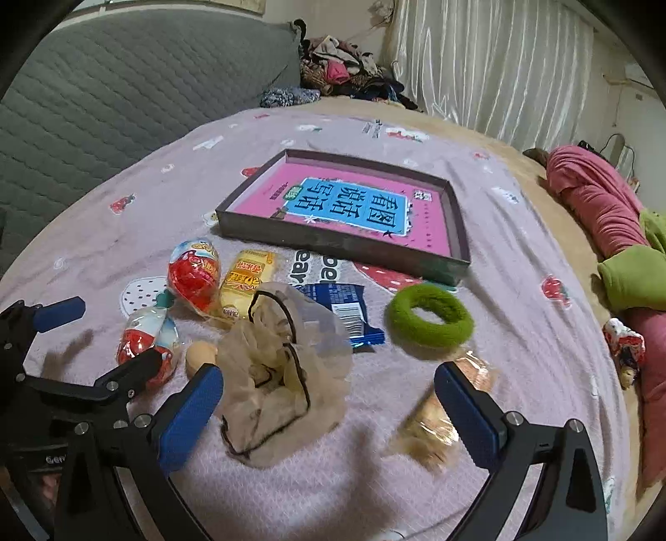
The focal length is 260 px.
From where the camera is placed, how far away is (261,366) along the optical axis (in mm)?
151

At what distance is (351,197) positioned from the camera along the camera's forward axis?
1.191 feet

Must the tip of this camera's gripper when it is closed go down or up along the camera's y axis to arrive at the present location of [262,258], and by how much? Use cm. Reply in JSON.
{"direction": "up", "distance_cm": 6.7}

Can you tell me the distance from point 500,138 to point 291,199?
270.0cm

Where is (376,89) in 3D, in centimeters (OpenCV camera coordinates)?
(33.2, -146.2, 140.4)

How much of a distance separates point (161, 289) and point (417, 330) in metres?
0.24

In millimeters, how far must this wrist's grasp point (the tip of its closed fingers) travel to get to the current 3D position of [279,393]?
38

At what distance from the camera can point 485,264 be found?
28.5cm

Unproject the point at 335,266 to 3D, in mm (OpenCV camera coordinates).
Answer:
(5, -27, 272)

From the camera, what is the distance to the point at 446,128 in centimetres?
95.8

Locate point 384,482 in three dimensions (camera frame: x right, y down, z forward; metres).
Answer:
(0.034, 0.121, 0.127)

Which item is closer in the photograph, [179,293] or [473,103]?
[179,293]

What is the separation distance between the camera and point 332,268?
0.883 ft

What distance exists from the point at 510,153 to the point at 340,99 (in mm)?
1013

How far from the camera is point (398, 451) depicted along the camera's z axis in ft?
0.46

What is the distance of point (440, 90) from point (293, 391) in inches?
102.85

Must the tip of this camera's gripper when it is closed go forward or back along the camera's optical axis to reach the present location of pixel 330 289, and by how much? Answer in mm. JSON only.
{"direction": "forward", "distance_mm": 87}

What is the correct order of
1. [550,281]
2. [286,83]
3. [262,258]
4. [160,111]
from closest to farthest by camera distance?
1. [262,258]
2. [550,281]
3. [160,111]
4. [286,83]

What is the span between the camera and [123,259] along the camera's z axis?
0.24m

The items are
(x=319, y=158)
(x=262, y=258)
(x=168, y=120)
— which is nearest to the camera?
(x=262, y=258)

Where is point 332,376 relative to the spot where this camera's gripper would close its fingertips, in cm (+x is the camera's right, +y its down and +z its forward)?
(0.0, 1.1, 0.7)

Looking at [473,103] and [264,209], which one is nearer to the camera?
[264,209]

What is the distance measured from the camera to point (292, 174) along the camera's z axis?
40.6cm

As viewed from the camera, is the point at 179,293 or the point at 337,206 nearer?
the point at 179,293

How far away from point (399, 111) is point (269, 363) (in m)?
1.47

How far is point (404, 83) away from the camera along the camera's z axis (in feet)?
5.57

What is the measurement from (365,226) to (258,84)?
1166 millimetres
